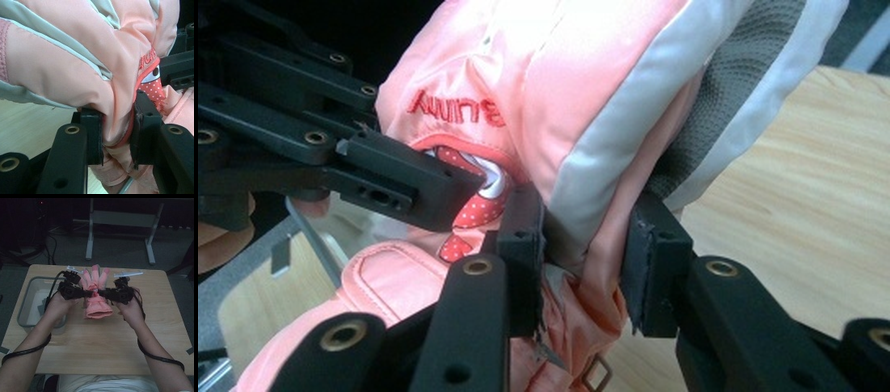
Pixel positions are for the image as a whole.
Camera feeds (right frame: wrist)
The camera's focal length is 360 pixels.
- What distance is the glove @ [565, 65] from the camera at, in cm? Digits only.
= 7.6
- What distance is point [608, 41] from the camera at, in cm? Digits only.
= 7.0
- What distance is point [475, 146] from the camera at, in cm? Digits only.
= 9.8
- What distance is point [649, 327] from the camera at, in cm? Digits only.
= 7.9
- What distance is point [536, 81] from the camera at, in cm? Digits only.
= 8.1
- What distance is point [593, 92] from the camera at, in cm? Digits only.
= 7.1
